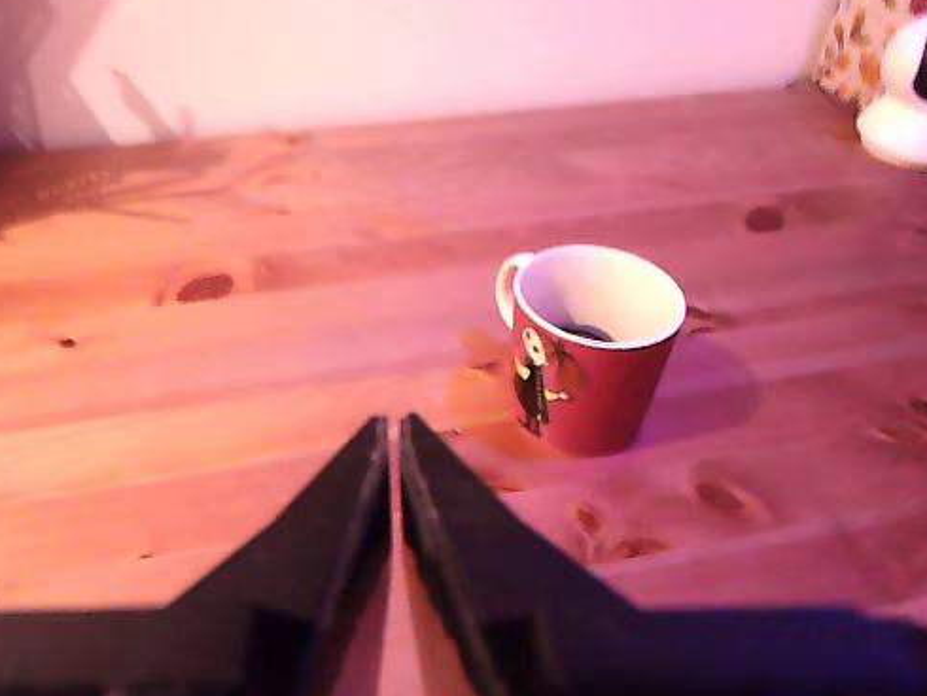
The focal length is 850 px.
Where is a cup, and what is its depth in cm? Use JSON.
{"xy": [593, 313], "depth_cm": 47.2}
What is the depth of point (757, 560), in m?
0.392
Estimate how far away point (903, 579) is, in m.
0.385
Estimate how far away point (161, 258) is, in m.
0.584
